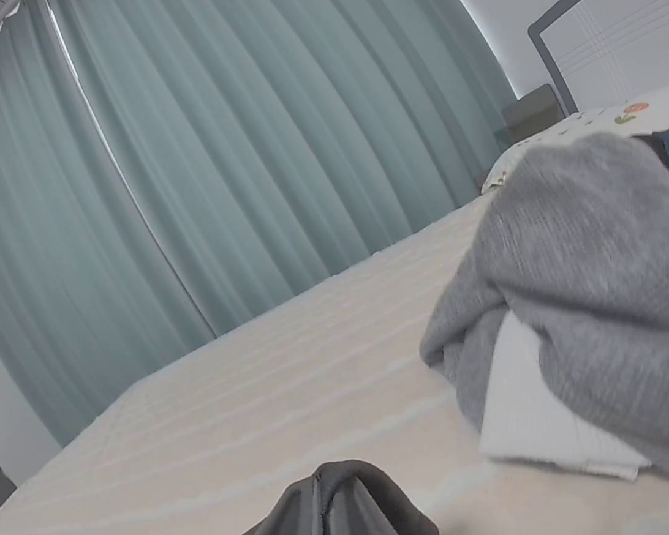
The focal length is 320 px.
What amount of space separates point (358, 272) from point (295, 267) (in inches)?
19.99

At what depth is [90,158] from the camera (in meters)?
1.250

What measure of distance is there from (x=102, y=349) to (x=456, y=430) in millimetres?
1848

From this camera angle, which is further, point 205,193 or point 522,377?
point 205,193

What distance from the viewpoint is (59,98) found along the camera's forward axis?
119.4 centimetres

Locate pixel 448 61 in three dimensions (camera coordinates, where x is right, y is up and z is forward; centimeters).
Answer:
(50.5, 92.0, 126.2)

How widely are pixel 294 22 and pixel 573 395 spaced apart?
5.108ft

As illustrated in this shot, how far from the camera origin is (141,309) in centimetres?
136.9

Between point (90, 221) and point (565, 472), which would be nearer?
point (565, 472)

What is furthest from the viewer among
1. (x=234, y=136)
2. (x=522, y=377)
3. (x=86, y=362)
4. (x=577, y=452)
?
(x=86, y=362)

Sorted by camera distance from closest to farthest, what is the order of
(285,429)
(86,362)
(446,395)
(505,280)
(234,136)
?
(505,280)
(446,395)
(285,429)
(234,136)
(86,362)

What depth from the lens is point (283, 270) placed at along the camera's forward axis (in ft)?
4.354

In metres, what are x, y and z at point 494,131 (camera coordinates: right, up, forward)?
(0.726, 0.629, 1.330)

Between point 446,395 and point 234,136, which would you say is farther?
point 234,136

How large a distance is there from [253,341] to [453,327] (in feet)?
1.861

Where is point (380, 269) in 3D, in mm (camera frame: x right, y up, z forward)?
(108, -4, 747)

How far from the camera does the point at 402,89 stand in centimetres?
126.4

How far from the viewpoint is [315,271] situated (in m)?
1.327

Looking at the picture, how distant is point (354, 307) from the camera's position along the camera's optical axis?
55.3 centimetres

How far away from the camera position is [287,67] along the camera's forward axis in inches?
47.61

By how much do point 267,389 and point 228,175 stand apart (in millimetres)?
1091

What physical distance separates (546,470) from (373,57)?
1.510 metres

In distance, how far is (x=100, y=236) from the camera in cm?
131.4
